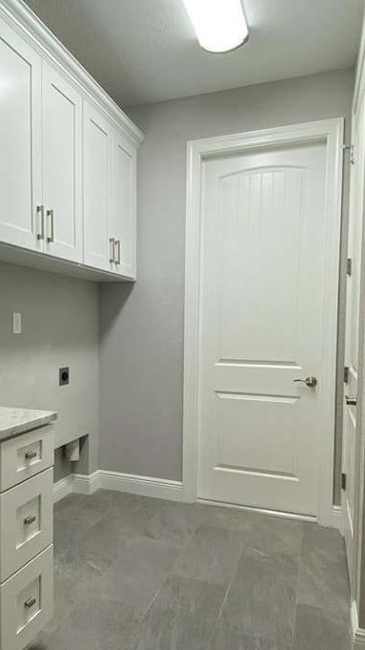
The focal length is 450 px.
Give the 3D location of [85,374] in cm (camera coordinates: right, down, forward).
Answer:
(-66, 34, 298)

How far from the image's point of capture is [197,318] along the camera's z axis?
2.97 meters

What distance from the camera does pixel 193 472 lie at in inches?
116

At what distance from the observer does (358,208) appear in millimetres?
2255

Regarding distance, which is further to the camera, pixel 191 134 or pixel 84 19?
pixel 191 134

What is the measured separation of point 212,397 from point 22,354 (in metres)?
1.27

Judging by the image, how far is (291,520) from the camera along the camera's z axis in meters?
2.74

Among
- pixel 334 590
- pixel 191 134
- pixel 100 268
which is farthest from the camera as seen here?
pixel 191 134

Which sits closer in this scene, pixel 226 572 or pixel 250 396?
pixel 226 572

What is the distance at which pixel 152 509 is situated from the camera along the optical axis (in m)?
2.80

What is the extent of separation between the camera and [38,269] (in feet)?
8.07

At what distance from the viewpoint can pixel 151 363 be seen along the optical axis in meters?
3.03

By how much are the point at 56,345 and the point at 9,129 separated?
4.15ft

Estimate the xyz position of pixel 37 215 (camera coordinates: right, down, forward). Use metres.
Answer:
(-0.63, -0.47, 1.94)

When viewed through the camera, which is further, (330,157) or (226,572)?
(330,157)

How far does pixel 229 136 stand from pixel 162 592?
2547 millimetres

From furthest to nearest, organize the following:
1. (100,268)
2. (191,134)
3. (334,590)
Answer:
1. (191,134)
2. (100,268)
3. (334,590)

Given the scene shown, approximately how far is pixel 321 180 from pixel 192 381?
1.43 meters

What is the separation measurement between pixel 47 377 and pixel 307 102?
7.26 feet

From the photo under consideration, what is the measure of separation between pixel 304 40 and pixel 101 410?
2470mm

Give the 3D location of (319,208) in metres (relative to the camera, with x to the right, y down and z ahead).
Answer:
(0.79, -0.67, 2.80)

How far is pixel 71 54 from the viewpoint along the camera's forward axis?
2.31 metres

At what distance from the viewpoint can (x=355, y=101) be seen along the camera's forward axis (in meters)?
2.57
